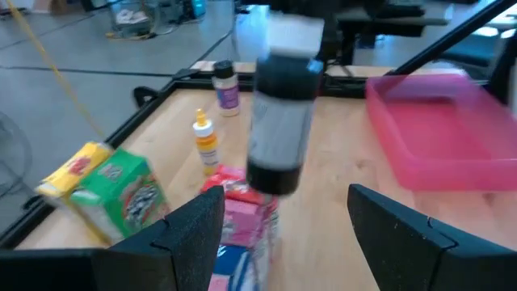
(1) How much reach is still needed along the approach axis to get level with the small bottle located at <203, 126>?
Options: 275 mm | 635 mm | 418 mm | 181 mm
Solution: 275 mm
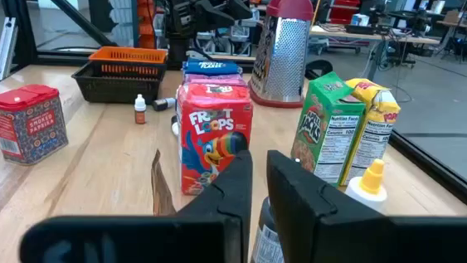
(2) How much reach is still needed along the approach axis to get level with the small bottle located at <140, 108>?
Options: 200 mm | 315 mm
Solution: 315 mm
